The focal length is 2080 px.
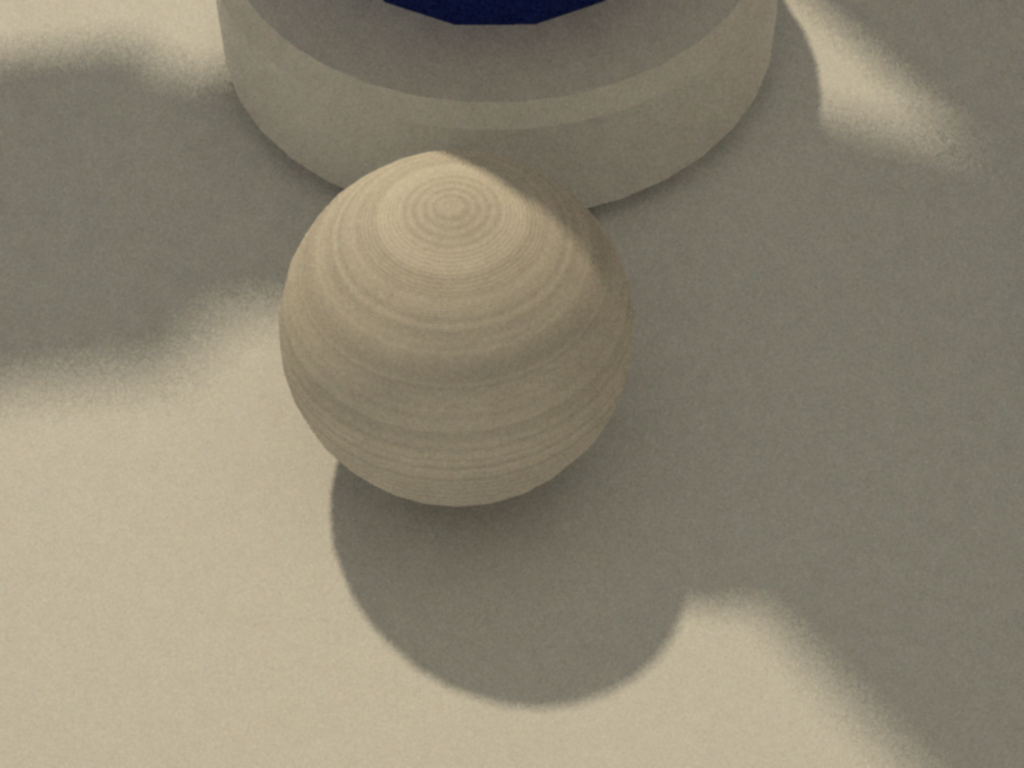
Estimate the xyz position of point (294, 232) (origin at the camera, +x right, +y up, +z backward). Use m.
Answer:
(-0.047, 0.033, -0.454)

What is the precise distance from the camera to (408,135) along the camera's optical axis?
0.434 metres

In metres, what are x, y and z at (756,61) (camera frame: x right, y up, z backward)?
(0.054, 0.071, -0.462)

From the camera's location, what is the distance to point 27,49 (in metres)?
0.490

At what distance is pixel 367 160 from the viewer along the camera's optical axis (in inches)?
17.49

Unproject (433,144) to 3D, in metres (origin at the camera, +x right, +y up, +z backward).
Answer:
(-0.016, 0.050, -0.434)

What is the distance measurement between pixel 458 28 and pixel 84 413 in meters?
0.113

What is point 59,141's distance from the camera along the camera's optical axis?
471 mm

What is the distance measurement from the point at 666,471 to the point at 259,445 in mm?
82

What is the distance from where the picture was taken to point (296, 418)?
422mm

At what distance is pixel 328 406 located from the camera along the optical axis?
37.3 cm

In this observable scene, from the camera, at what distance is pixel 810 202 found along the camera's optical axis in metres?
0.458

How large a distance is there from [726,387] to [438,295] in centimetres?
8.9

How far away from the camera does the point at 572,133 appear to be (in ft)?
1.418

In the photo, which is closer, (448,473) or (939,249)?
(448,473)

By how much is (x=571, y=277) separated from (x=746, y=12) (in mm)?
108

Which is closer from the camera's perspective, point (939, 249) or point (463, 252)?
point (463, 252)

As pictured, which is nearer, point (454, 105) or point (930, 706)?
point (930, 706)

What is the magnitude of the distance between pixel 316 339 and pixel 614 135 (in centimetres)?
9.8

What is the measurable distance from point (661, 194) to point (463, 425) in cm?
11.5

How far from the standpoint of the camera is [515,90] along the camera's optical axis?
16.94 inches
